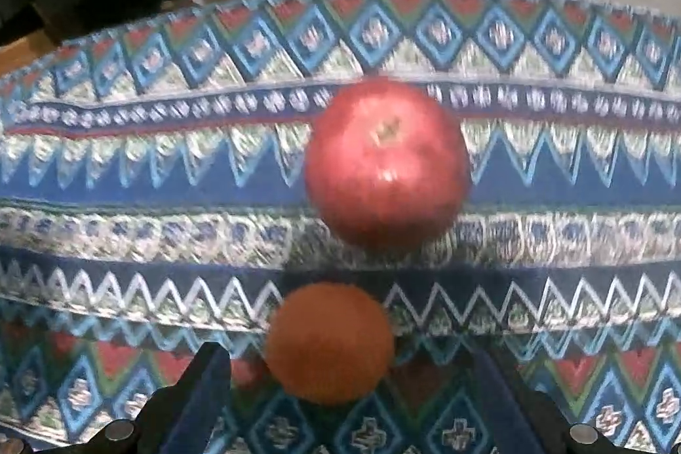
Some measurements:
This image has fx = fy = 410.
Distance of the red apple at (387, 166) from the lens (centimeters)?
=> roughly 13.4 centimeters
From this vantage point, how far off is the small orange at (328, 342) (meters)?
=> roughly 0.130 meters
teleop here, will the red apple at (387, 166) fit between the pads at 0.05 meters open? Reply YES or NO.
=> NO
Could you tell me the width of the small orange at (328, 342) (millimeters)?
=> roughly 45 millimeters
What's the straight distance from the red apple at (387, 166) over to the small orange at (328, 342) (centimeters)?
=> roughly 6.2 centimeters
